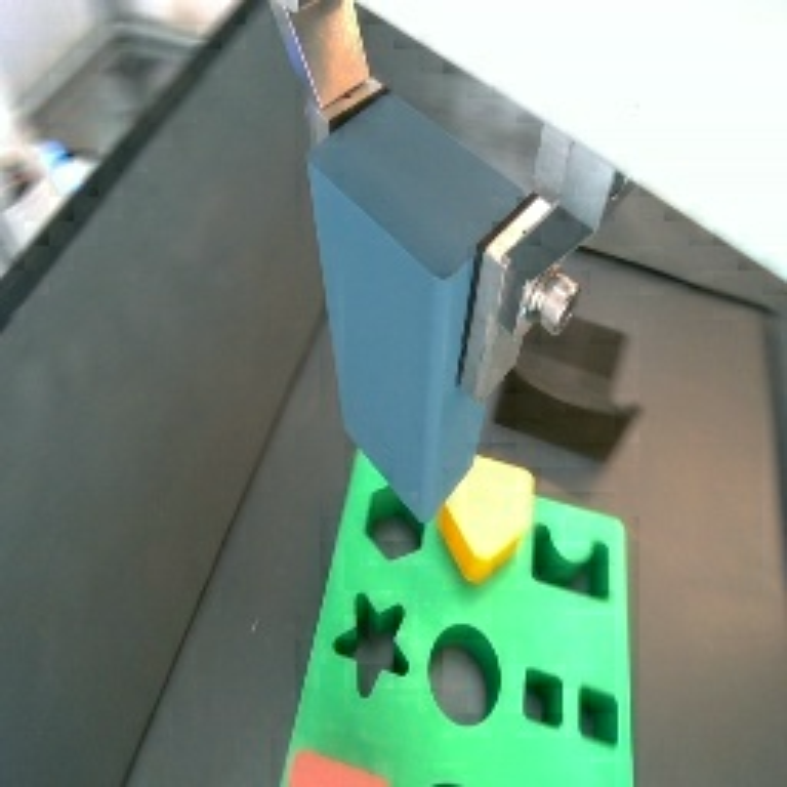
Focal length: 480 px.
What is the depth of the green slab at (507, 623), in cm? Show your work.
Real size ≈ 23.1 cm
Edges: (322, 619), (626, 627)
Size in pixels = √((626 − 322)² + (627 − 619)²) = 304 px
Distance = focal length × real size / size in pixels = 480 × 23.1 / 304 = 36.5 cm
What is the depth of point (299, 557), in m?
0.43
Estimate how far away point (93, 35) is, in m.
0.83
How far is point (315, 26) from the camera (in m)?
0.12
